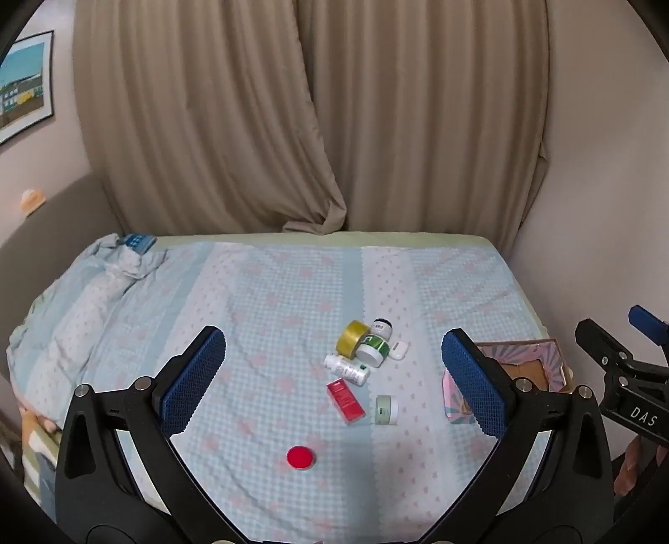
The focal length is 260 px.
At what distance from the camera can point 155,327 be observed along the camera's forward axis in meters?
0.689

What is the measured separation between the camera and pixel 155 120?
69.6cm

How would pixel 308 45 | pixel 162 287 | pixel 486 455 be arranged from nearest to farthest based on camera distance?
pixel 486 455 → pixel 308 45 → pixel 162 287

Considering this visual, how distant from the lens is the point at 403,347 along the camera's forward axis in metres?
0.641

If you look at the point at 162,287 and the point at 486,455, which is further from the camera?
the point at 162,287

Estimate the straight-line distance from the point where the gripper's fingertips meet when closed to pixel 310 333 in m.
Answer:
0.594

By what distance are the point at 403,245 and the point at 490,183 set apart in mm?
486

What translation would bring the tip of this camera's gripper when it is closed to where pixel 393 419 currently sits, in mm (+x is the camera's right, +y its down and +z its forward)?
(135, 322, 364)

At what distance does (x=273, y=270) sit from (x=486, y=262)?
0.790 meters

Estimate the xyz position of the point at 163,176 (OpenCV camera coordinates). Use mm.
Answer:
(-689, -344, 843)

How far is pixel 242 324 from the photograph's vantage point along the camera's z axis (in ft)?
2.358

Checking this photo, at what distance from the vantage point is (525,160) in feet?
2.588

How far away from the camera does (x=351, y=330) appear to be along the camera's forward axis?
2.022 ft

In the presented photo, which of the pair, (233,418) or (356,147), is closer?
(233,418)

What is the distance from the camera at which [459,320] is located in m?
0.690

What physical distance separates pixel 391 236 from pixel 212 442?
3.057 ft

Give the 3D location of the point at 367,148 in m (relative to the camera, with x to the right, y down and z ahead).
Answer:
(0.121, -0.400, 0.852)

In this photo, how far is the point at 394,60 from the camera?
0.648 meters

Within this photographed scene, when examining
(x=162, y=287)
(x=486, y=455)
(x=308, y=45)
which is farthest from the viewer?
(x=162, y=287)

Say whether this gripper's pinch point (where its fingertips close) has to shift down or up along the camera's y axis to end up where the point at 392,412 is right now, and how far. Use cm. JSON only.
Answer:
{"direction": "down", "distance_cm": 31.2}

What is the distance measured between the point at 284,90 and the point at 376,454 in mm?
1001

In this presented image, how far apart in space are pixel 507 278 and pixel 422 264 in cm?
33.6

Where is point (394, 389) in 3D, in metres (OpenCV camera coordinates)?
(0.147, 0.308, 0.556)

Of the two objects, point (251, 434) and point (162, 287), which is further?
point (162, 287)

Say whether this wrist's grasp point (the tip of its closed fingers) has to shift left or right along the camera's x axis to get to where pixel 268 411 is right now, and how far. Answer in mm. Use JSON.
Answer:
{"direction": "left", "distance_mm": 152}

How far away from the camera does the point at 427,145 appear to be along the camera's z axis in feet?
2.785

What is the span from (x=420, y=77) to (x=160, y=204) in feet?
3.746
